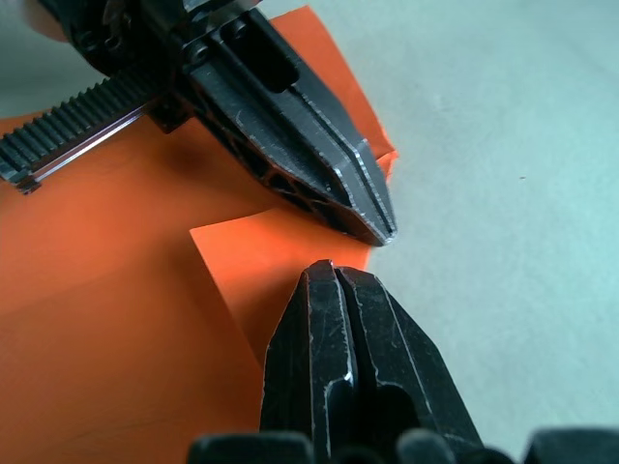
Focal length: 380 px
[request] Any idea how far the spot at pixel 240,102 is from the spot at pixel 20,310, in inches?
[reply] About 3.2 inches apart.
[request] Can you tell how much farther the camera is from the spot at pixel 388,29 than from the spot at pixel 484,240, in inches?
[reply] It's 2.0 inches farther away.
[request] At what distance from the camera does the spot at pixel 520,147 appear, in inches?
[reply] Estimated at 5.3 inches.
